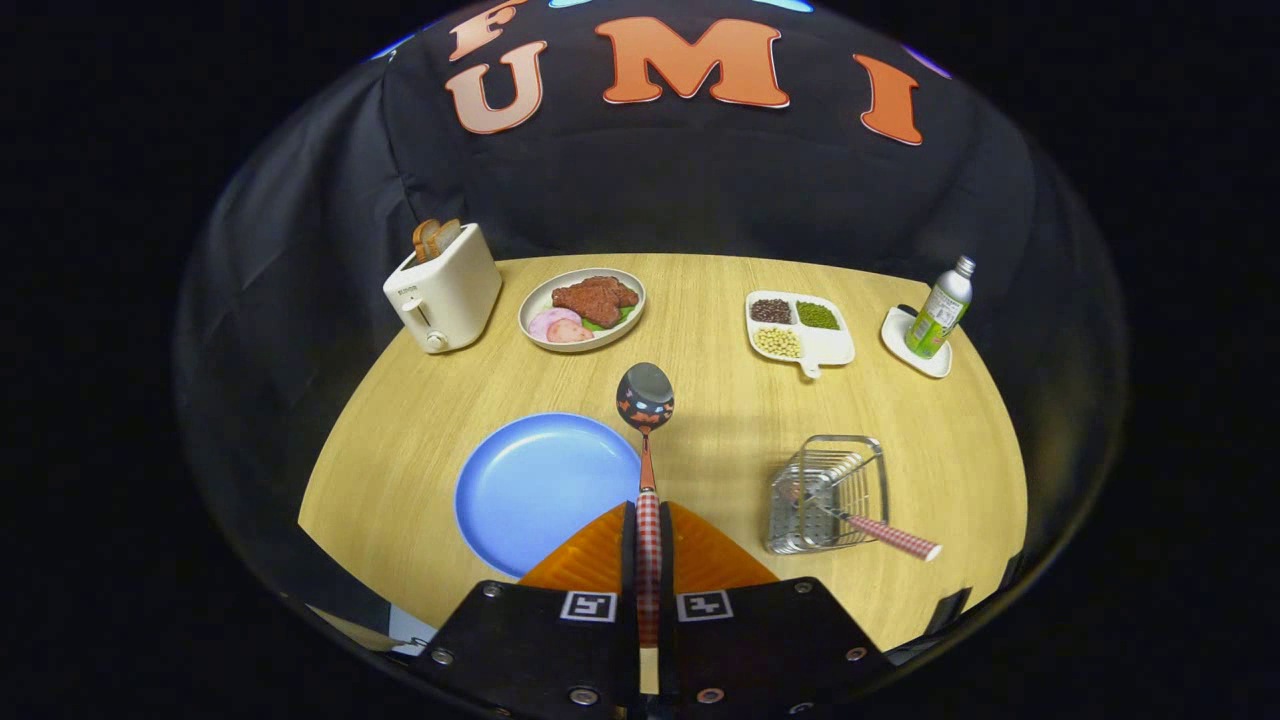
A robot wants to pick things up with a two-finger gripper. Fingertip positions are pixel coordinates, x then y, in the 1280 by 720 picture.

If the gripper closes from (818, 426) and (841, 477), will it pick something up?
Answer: Yes

